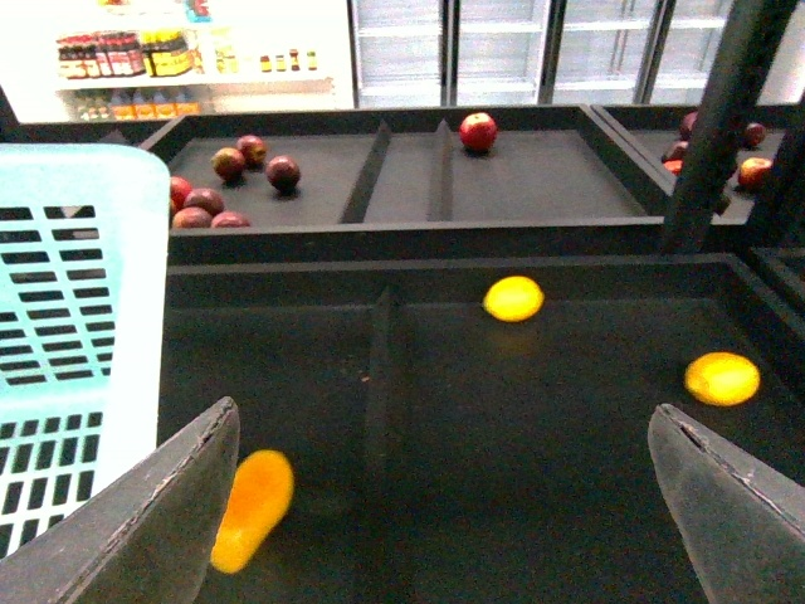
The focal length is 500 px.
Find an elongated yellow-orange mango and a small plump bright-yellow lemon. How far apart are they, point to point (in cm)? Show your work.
Elongated yellow-orange mango: at (253, 510), depth ≈ 44.3 cm
Small plump bright-yellow lemon: at (515, 298), depth ≈ 75.7 cm
Difference in the image plane ≈ 35.9 cm
Depth difference = 75.7 - 44.3 = 31.4 cm
Total distance = √(difference in the image plane² + depth difference²) = √(35.9² + 31.4²) = 47.7 cm
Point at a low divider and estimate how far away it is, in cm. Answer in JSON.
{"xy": [380, 365], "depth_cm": 68.6}
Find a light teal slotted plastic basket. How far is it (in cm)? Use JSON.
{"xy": [76, 316], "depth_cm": 34.5}
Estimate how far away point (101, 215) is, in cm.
29.5
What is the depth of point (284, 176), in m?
1.00
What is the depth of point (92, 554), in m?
0.06
